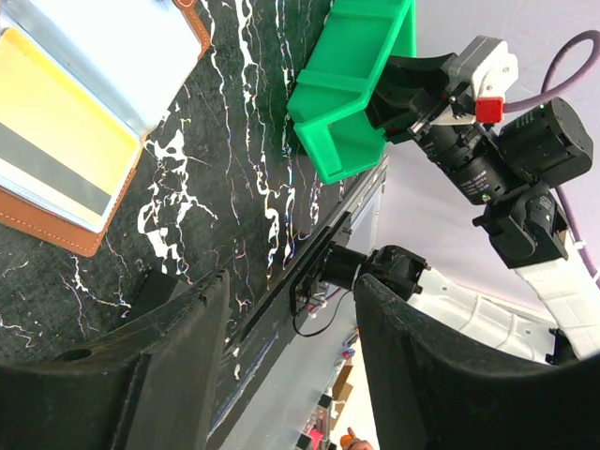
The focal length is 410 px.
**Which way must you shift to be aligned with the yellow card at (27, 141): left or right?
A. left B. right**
A.

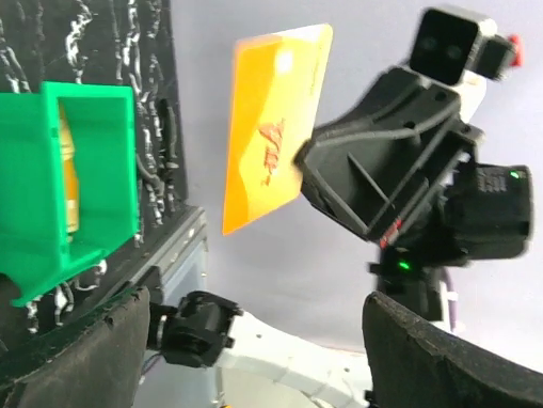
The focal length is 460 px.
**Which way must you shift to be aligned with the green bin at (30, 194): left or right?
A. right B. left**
B.

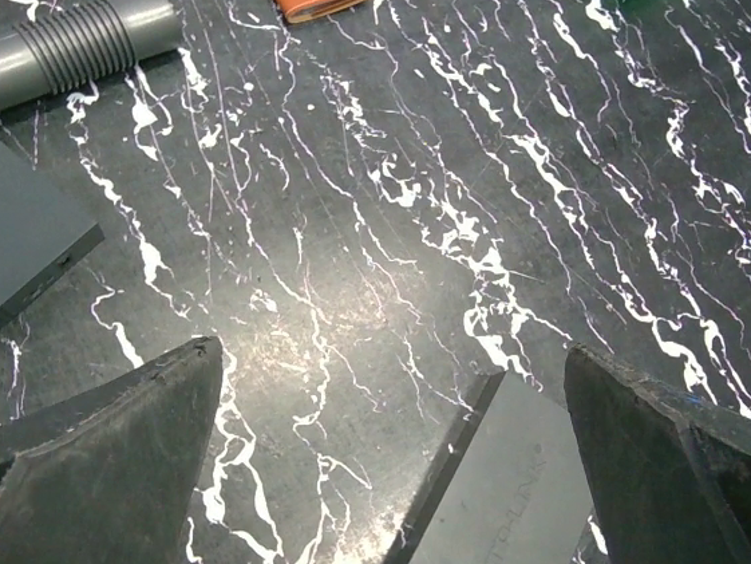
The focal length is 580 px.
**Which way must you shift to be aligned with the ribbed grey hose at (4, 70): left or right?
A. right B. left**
B.

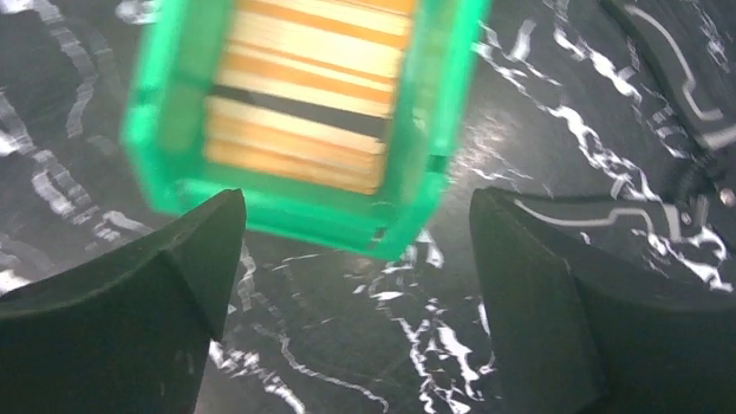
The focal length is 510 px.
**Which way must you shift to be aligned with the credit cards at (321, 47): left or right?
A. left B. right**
A.

